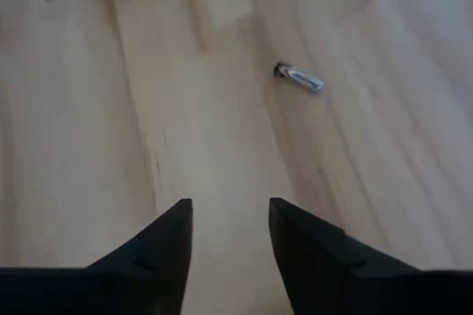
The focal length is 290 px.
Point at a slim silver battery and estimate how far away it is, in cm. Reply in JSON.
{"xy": [286, 71], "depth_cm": 25.6}
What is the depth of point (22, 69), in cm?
30.9
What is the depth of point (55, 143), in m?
0.275
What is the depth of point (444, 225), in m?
0.203
